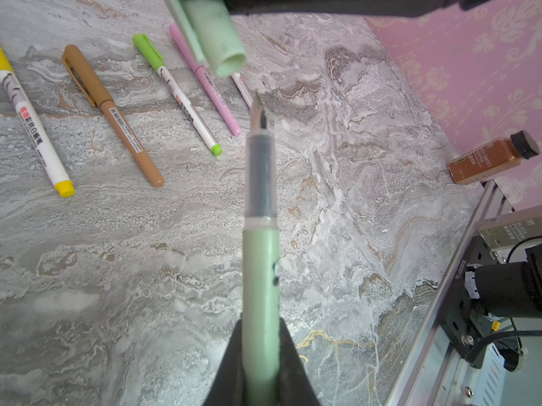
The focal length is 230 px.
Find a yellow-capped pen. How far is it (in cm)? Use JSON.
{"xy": [30, 120], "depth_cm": 16.5}
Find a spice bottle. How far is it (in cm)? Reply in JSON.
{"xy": [500, 155], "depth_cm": 37.3}
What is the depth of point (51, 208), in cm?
16.2
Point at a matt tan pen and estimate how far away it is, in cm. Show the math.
Location: (80, 69)
Edge pixels: (65, 47), (158, 187)
Span in pixels = sqrt((158 - 65)**2 + (187 - 47)**2) = 168 px
Actual span ~ 13.8 cm
Depth = focal length * actual span / span in pixels = 230 * 13.8 / 168 = 18.9 cm
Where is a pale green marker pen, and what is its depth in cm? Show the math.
Location: (261, 330)
Edge pixels: (243, 250), (278, 250)
Span in pixels = 278 - 243 = 35 px
Actual span ~ 1.0 cm
Depth = focal length * actual span / span in pixels = 230 * 1.0 / 35 = 6.6 cm
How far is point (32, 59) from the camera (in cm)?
19.1
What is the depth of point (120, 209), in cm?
18.0
